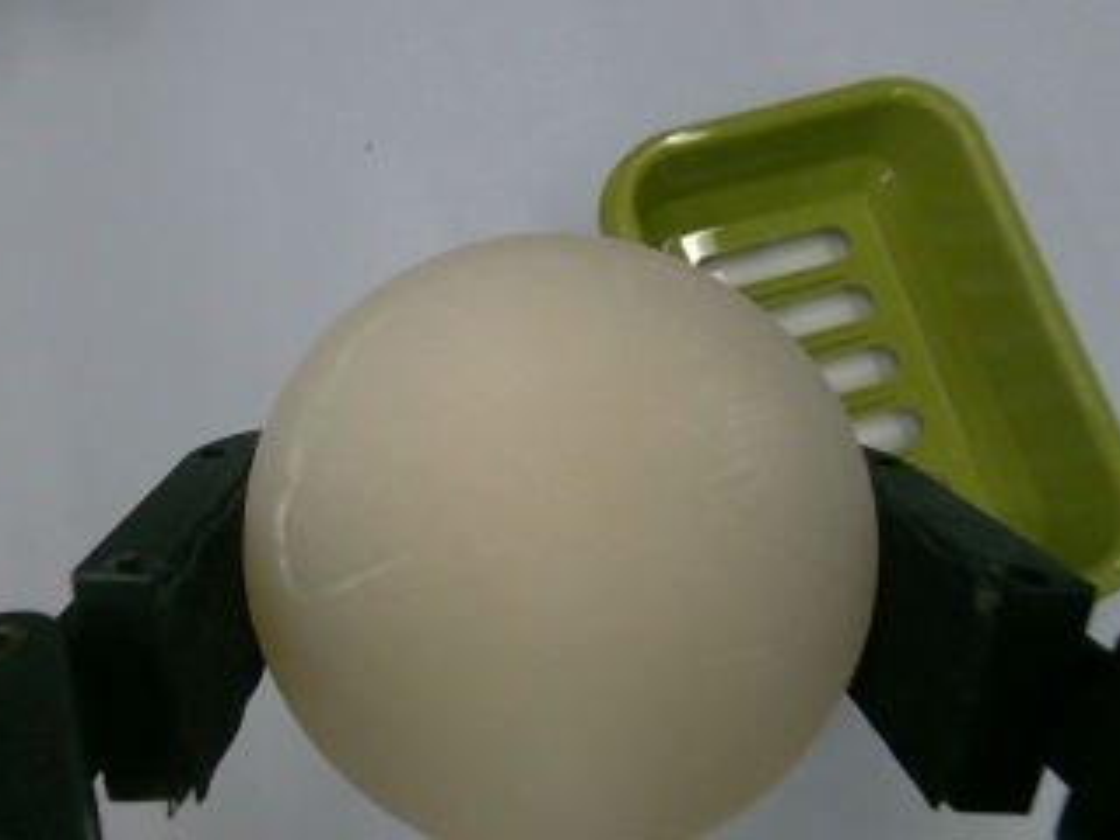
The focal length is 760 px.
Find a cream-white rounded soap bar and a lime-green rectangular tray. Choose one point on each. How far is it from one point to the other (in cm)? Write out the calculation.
Cream-white rounded soap bar: at (561, 505), depth ≈ 7.2 cm
Lime-green rectangular tray: at (831, 197), depth ≈ 20.0 cm
Offset in the image plane ≈ 11.2 cm
Depth offset = 20.0 − 7.2 = 12.8 cm
Total distance = √(offset in the image plane² + depth offset²) = √(11.2² + 12.8²) = 17.0 cm
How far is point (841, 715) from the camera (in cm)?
18.5
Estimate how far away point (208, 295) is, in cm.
21.8
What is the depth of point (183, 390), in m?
0.212
